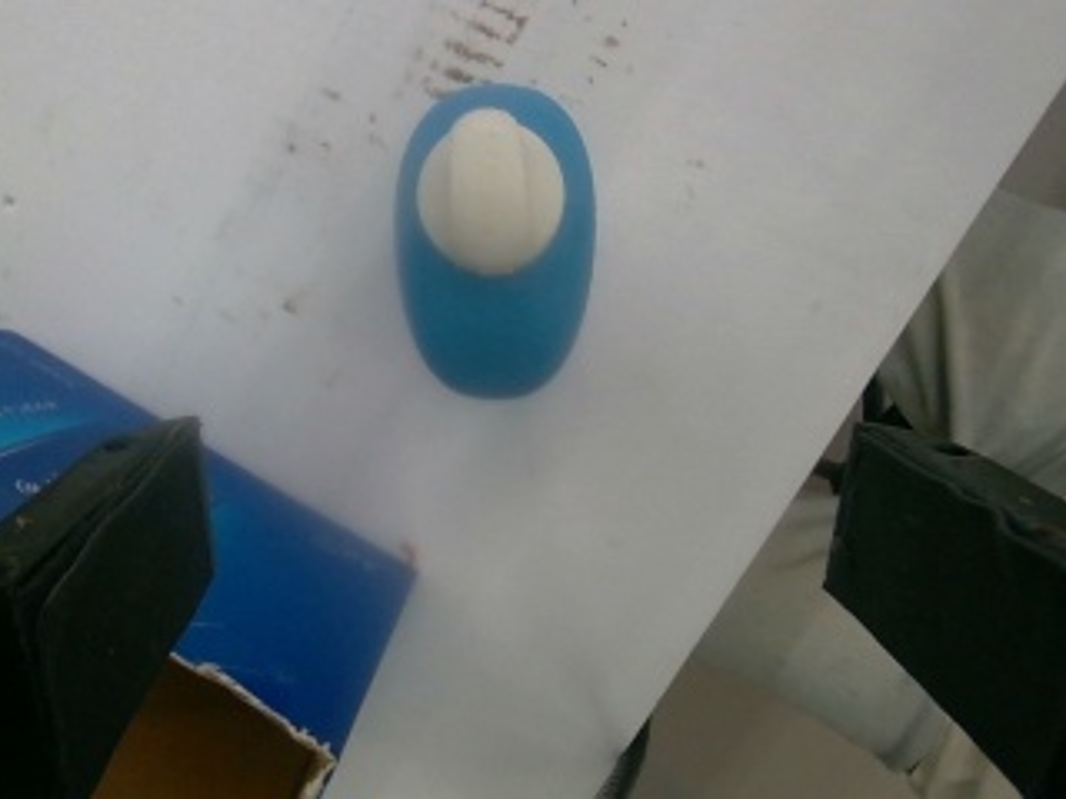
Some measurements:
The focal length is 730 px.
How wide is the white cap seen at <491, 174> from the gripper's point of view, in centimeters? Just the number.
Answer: 3.2
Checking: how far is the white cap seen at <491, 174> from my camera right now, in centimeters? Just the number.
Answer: 15.5
